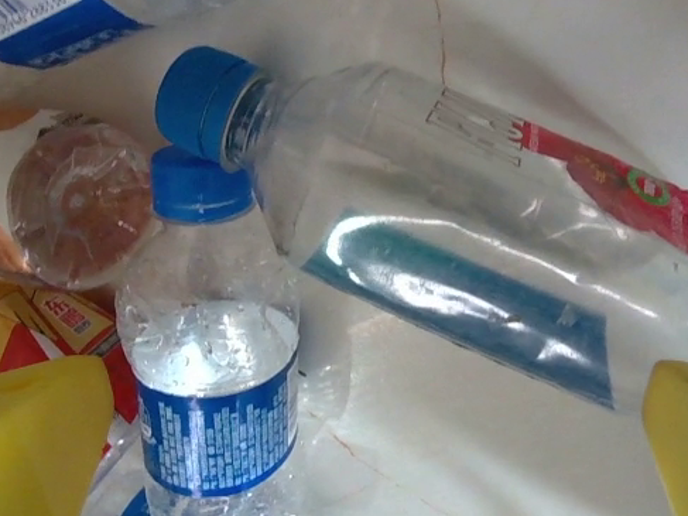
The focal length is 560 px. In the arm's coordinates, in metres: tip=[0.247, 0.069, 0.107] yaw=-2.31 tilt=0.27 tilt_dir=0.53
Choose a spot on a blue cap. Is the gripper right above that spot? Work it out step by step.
Blue cap: pixel (195, 191)
Going straight down, the gripper lands at: (421, 270)
Error right in the picture ~ -0.069 m
Error up in the picture ~ 0.005 m
Picture right, in the arm's axes = (cos(yaw), sin(yaw)) = (cos(-2.31), sin(-2.31)) = (-0.674, -0.739)
Picture up, in the arm's axes = (-sin(yaw), cos(yaw)) = (0.739, -0.674)
Move = error right * picture right + error up * picture up = -0.069 * (-0.674, -0.739) + 0.005 * (0.739, -0.674) = (0.050, 0.048) m
New position = tip + move = (0.247, 0.069) + (0.050, 0.048) = (0.297, 0.117) m
Distance to move = sqrt(0.050**2 + 0.048**2) = 0.069 m
Lined up (within 0.02 m)? 0.069 >= 0.02, so no
